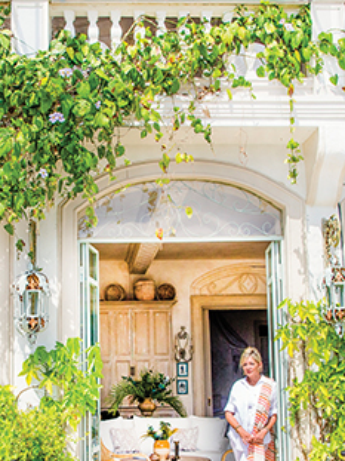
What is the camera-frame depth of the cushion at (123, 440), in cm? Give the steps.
Edges: (111, 440), (140, 440)
Real size parallel to the image plane ≈ 31.7 cm
Apparent size = 140 - 111 = 29 px
Focal length ≈ 710 px
Distance from the camera = focal length · real size / apparent size = 710 · 31.7 / 29 = 776.1 cm
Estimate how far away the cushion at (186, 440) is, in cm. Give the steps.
Edges: (170, 439), (198, 439)
Real size parallel to the image plane ≈ 31.0 cm
Apparent size = 198 - 170 = 28 px
Distance from the camera = focal length · real size / apparent size = 710 · 31.0 / 28 = 786.1 cm
